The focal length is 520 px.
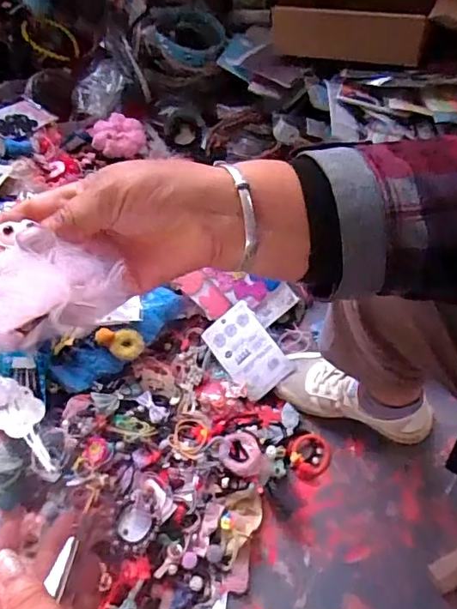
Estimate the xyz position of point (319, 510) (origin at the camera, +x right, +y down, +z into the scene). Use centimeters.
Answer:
(12.8, 28.7, 75.1)

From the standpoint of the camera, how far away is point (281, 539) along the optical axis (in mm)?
738

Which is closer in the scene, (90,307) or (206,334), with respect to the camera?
(90,307)

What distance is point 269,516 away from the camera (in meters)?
0.746

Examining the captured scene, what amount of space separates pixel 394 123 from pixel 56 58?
2.587 feet

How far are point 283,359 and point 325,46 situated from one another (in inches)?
24.63

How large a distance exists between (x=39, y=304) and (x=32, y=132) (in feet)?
2.779

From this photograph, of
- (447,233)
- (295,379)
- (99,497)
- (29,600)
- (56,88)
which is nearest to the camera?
(29,600)

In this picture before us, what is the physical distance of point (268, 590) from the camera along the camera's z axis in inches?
28.19

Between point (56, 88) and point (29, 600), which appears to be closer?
point (29, 600)

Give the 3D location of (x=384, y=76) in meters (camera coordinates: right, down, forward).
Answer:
(0.274, -0.400, 0.885)

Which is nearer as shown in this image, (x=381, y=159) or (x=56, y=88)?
(x=381, y=159)

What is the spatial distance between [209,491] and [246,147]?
0.628 metres

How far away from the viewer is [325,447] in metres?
0.792

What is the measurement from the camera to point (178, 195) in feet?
0.935

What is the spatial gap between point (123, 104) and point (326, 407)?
77.3 centimetres

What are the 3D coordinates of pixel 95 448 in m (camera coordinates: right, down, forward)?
(-0.182, 0.196, 0.738)

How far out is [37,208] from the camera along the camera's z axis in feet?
1.031

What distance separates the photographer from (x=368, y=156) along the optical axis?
31.2 cm

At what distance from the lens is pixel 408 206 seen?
0.300m

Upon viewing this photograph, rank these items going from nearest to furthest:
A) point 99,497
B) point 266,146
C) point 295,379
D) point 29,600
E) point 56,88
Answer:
1. point 29,600
2. point 99,497
3. point 295,379
4. point 266,146
5. point 56,88

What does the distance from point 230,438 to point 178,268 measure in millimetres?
507

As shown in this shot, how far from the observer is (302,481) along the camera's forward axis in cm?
76.9
